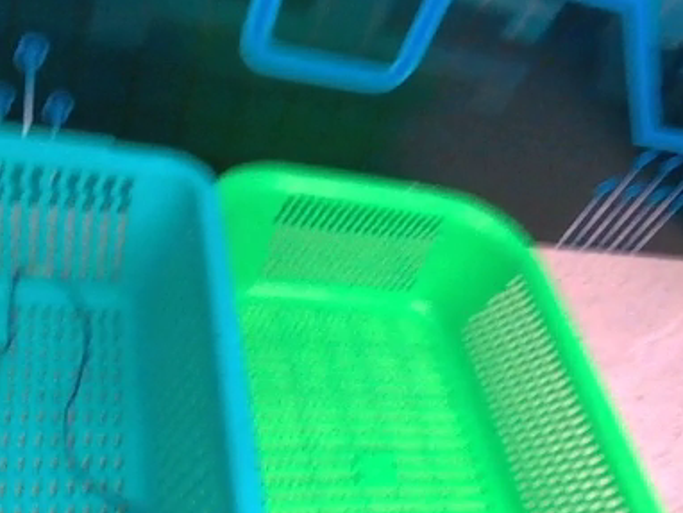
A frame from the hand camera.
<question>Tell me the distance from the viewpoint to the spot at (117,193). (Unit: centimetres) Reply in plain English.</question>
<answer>The camera is 43.6 cm from the spot at (117,193).</answer>
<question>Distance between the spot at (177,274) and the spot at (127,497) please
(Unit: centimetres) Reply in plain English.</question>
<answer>Around 13.5 cm.</answer>
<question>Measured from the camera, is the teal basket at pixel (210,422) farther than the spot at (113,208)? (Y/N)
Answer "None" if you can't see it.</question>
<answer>N.</answer>
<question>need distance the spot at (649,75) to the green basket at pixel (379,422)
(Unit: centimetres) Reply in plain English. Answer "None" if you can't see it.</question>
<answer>36.6 cm or so.</answer>
